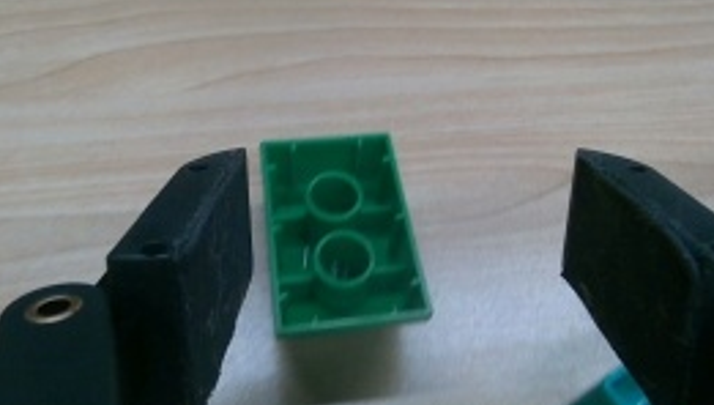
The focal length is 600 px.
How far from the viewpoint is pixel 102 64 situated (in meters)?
0.180

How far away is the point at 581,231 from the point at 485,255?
2.34 inches

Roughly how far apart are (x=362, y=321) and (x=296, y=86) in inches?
3.53

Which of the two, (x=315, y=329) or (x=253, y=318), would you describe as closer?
(x=315, y=329)

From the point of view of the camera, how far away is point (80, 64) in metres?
0.180

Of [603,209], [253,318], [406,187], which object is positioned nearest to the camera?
[603,209]

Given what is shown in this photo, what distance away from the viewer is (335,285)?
121 mm

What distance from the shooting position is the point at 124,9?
19.4cm

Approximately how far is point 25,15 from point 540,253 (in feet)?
0.578

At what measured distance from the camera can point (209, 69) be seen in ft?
0.601

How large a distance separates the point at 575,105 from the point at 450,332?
0.298ft

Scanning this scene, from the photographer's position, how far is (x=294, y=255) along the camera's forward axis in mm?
127

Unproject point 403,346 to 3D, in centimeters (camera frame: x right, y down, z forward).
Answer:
(1.1, 3.3, 14.2)

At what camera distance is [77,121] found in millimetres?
168

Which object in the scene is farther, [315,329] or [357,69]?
[357,69]

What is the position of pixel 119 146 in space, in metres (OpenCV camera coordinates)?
(-0.066, -0.016, 0.165)

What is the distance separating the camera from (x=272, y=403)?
0.434 feet

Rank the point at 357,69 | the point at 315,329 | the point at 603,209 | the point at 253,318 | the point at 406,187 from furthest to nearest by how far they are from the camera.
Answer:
the point at 357,69 > the point at 406,187 > the point at 253,318 > the point at 315,329 > the point at 603,209

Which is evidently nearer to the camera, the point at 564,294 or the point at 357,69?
the point at 564,294

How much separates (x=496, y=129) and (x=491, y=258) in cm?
4.5

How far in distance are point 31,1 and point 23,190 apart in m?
0.077

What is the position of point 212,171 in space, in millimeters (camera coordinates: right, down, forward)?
(-23, -5, 93)

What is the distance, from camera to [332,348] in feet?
0.460
